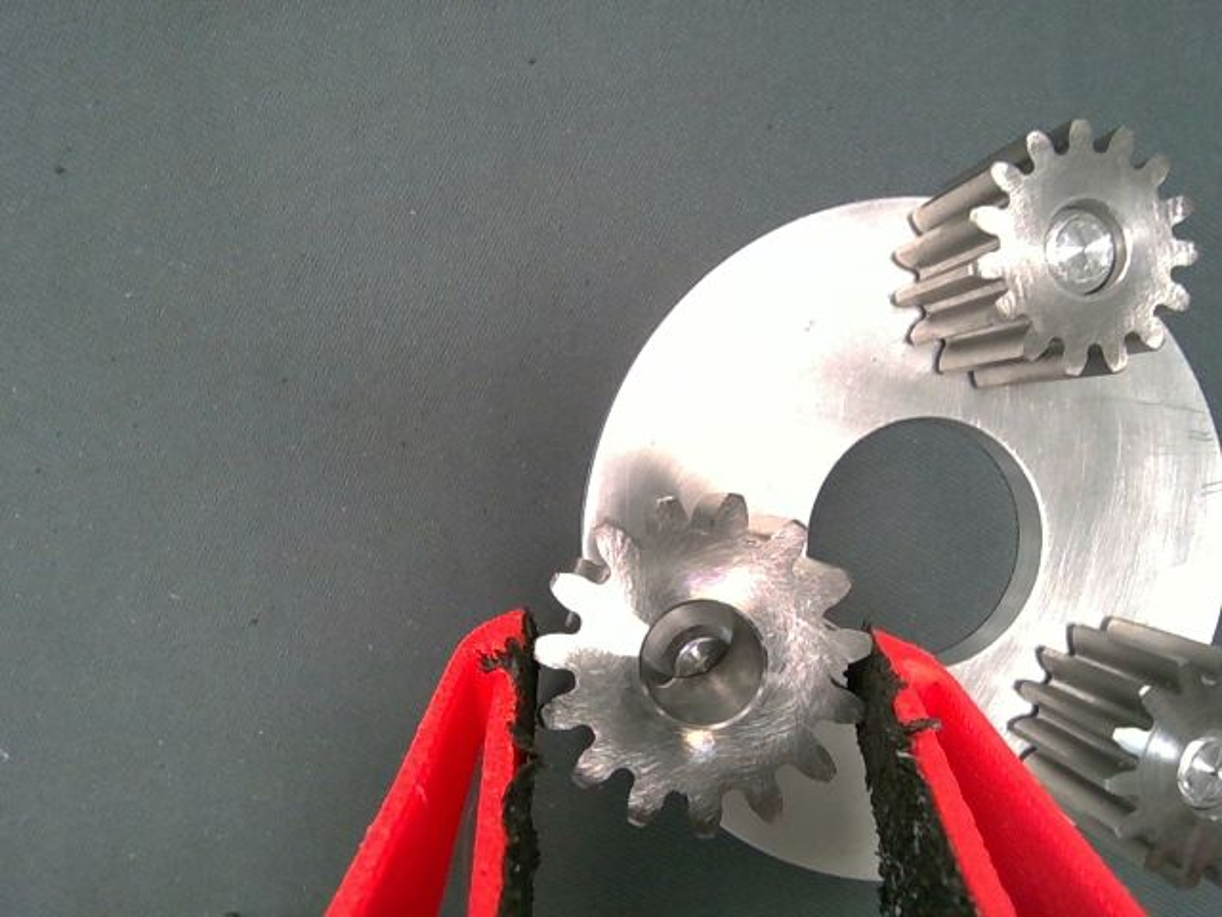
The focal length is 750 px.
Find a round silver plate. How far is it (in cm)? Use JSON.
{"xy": [783, 362], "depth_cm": 14.5}
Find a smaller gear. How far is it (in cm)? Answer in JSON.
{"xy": [1121, 730], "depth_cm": 13.0}
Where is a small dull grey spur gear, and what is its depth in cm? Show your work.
Pixel: (707, 660)
Edges: (539, 639), (843, 682)
Size in pixels = sqrt((843 - 539)**2 + (682 - 639)**2) = 307 px
Real size ~ 3.7 cm
Distance from the camera = focal length * real size / size in pixels = 750 * 3.7 / 307 = 9.0 cm
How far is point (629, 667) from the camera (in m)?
0.089
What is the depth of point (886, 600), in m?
0.156
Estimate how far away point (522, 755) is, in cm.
7.6
